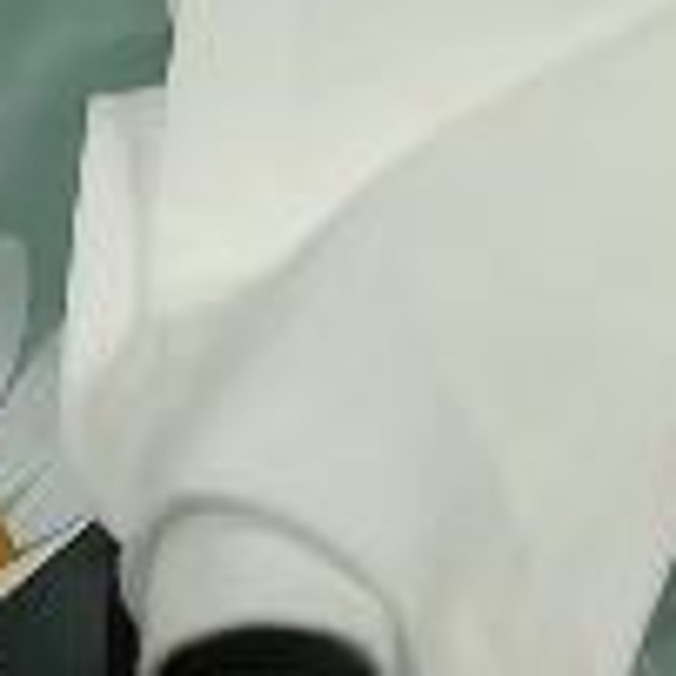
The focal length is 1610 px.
* **distance from camera to the spot at pixel [50, 485] (centimeters):** 25.9
* **Euclidean the spot at pixel [16, 210]–the spot at pixel [97, 43] (centimeters):** 3.0
* **the spot at pixel [16, 210] z-depth (centimeters):** 24.9
* **camera range to the spot at pixel [36, 103] (centimeters):** 24.8
* **spatial distance the spot at pixel [56, 70] to the spot at pixel [36, 103] (centimeters):** 0.6
